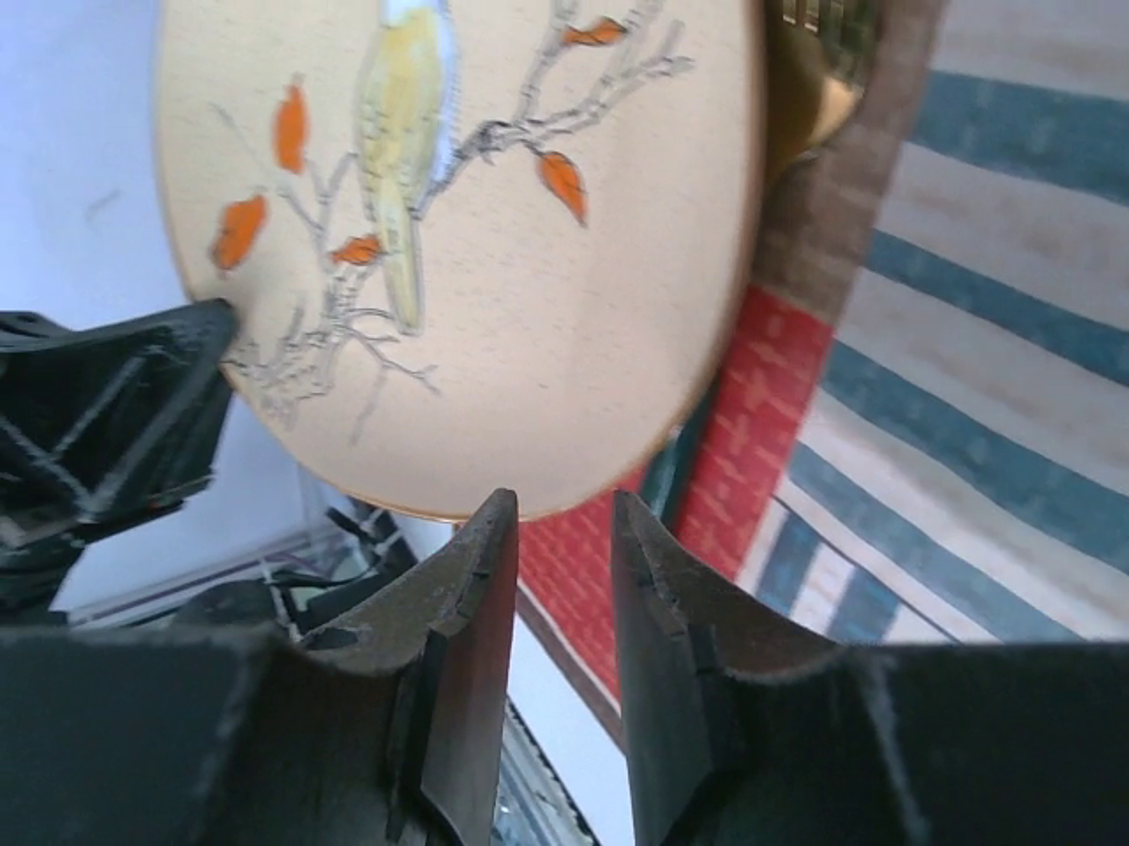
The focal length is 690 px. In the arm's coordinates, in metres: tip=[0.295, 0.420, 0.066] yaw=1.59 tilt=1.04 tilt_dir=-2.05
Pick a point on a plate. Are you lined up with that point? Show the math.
Plate: at (468, 215)
Spot straight below the gripper: (735, 436)
Offset right in the image ~ -0.070 m
Offset up in the image ~ 0.047 m
Image right, in the arm's axes = (cos(yaw), sin(yaw)) = (cos(1.59), sin(1.59)) = (-0.019, 1.000)
Image up, in the arm's axes = (-sin(yaw), cos(yaw)) = (-1.000, -0.019)
Move = offset right * image right + offset up * image up = -0.070 * (-0.019, 1.000) + 0.047 * (-1.000, -0.019) = (-0.046, -0.071) m
Goal = tip + move = (0.295, 0.420) + (-0.046, -0.071) = (0.249, 0.349) m
Distance to move = sqrt((-0.046)**2 + (-0.071)**2) = 0.085 m
Lined up (within 0.02 m)? 0.085 >= 0.02, so no
